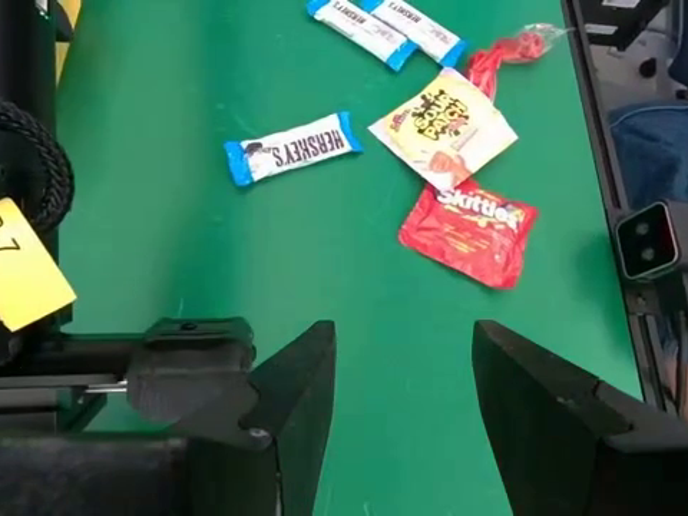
What's the distance to the spot at (89, 400) from the camera position?
about 15.0 centimeters
Say which is more distant from the camera: the spot at (198, 432) or the spot at (102, 121).
the spot at (102, 121)
The spot at (605, 349) — depth?
about 30.6 centimeters
Of the spot at (366, 394) and the spot at (470, 152), which has the smaller depth?
the spot at (366, 394)
Any idea how far the spot at (366, 394) is from the spot at (102, 121)?
about 26.3 centimeters
How far back from the lens is the spot at (285, 228)?
about 31.3 centimeters
